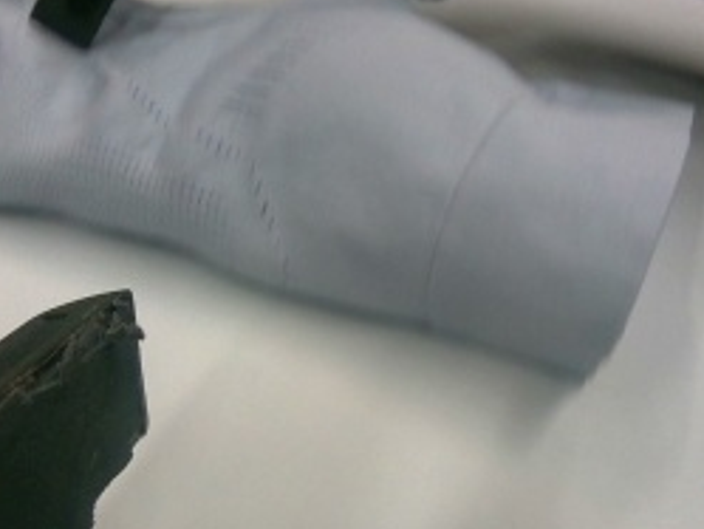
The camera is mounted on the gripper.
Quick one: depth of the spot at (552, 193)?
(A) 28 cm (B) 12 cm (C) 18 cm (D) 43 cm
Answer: (C) 18 cm
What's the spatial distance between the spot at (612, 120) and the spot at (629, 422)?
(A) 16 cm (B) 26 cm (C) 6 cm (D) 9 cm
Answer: (D) 9 cm
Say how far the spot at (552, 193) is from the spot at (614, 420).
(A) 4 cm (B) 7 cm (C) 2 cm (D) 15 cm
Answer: (B) 7 cm
